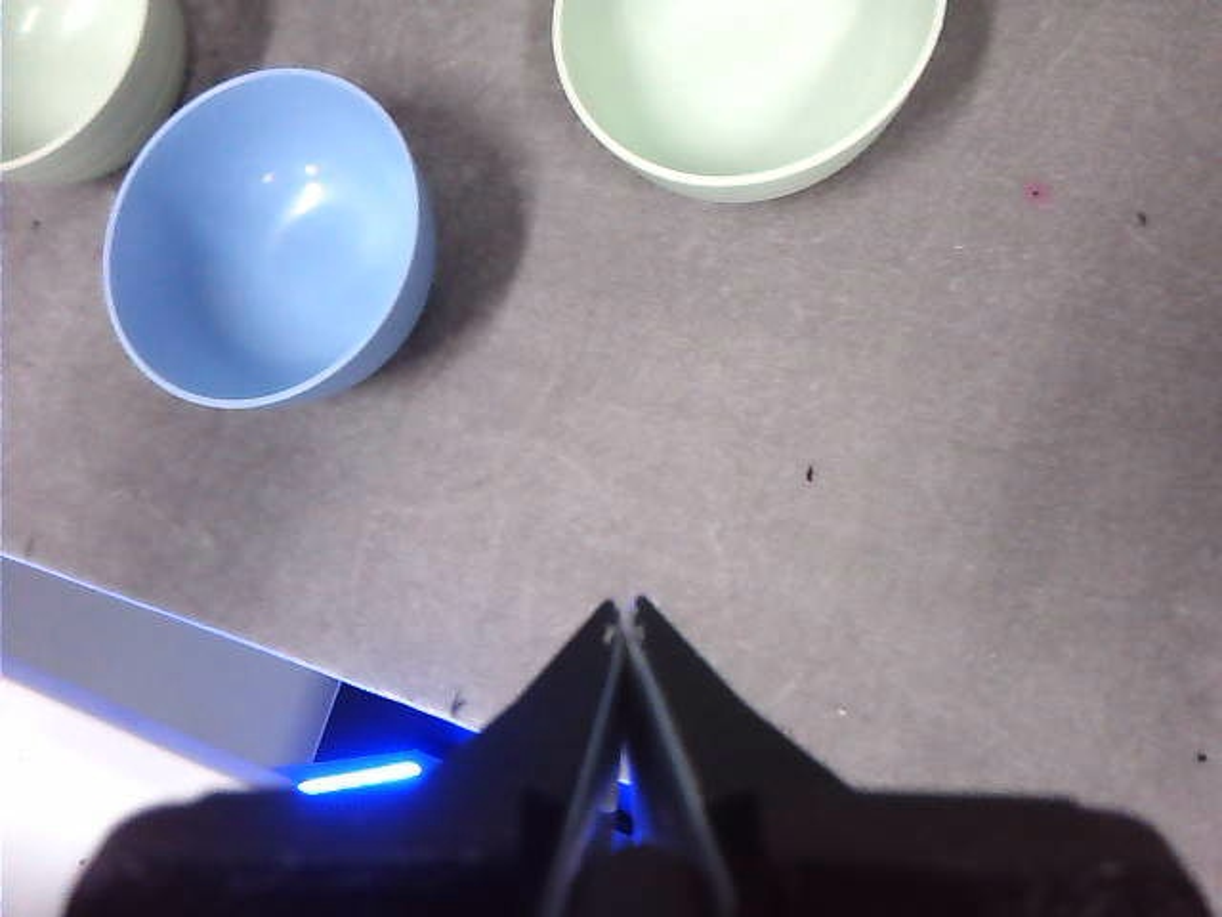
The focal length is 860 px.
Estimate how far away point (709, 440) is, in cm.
33.7
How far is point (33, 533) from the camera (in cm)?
39.8
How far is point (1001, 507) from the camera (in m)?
0.309
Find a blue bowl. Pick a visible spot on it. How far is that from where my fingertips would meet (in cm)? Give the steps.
Where the fingertips would meet: at (625, 621), depth ≈ 13.4 cm
Blue bowl: at (262, 234), depth ≈ 39.0 cm
Ahead = object depth - fingertip depth = 39.0 - 13.4 = 25.6 cm
Right of the fingertips ≈ -16.4 cm
Down from the fingertips ≈ -12.6 cm
Distance = √(ahead² + right² + down²) = √(25.6² + (-16.4)² + (-12.6)²) = 32.9 cm
